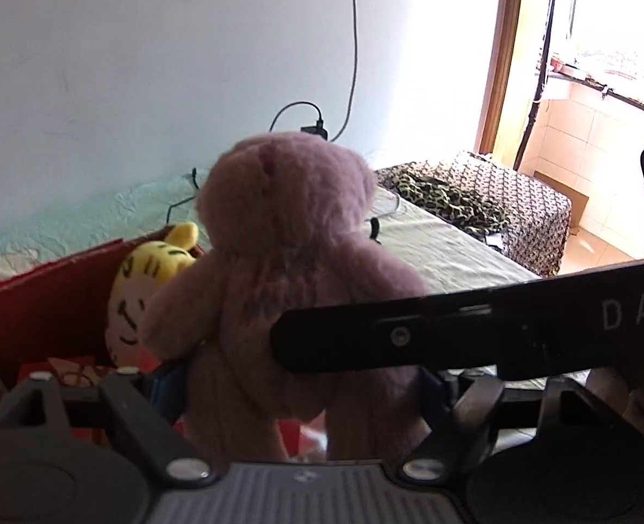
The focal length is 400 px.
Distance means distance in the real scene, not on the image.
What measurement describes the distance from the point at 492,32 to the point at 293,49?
0.91m

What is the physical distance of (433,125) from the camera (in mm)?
1247

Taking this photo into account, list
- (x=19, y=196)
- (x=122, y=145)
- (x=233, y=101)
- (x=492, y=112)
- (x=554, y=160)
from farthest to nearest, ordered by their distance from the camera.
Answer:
1. (x=554, y=160)
2. (x=492, y=112)
3. (x=233, y=101)
4. (x=122, y=145)
5. (x=19, y=196)

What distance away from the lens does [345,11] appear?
800 millimetres

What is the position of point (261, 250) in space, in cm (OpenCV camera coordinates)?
(-1.8, -0.3, 12.2)

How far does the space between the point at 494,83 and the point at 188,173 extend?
1223mm

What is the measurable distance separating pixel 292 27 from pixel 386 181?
49.7 centimetres

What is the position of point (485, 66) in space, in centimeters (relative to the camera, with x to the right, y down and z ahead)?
(61.3, -71.8, 128.7)

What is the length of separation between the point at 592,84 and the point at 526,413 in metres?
2.63

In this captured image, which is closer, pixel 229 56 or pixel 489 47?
pixel 229 56

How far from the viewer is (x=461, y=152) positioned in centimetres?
137.3

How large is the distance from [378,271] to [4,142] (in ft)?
2.19

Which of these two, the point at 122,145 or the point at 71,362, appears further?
the point at 122,145

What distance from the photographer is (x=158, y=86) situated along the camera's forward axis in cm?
62.7

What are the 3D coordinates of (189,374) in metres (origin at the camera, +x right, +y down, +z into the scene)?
(-0.040, 0.034, 0.115)

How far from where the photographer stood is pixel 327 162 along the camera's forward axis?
124mm

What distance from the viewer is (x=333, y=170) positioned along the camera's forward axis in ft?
0.41

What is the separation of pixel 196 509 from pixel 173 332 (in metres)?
0.07

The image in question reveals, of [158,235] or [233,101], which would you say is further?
[233,101]

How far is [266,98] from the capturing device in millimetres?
796

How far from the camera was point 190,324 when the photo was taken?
0.12 m

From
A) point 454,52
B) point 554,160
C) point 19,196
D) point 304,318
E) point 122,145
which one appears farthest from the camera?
point 554,160

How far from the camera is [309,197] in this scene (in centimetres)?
12.1
